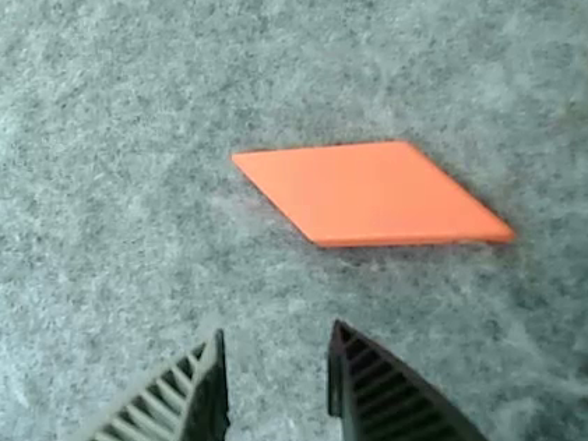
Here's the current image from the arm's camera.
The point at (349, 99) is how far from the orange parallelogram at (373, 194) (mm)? Around 30 millimeters.
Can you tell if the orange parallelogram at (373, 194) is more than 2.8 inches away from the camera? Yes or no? Yes
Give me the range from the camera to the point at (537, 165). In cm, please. About 14.8 centimeters from the camera.
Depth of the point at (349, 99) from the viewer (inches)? Roughly 6.5 inches.
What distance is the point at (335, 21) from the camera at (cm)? Around 17.3 centimeters.
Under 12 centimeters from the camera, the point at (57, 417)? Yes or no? No
